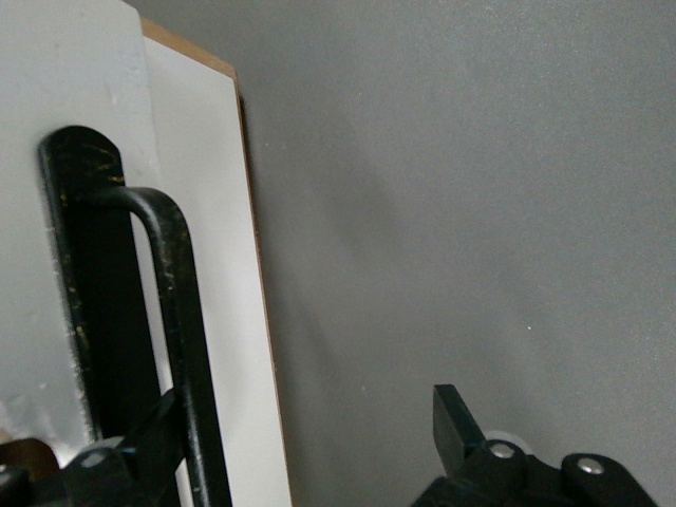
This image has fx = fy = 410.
distance to the spot at pixel (582, 376) minus distance to the spot at pixel (81, 26) (cm):
10.1
line length the spot at pixel (81, 26) to the spot at pixel (61, 345) (cm):
10.9
farther from camera (the spot at pixel (429, 39) vs the spot at pixel (61, 345)):
spot at pixel (429, 39)
range to the spot at pixel (548, 257) (cm):
23.8
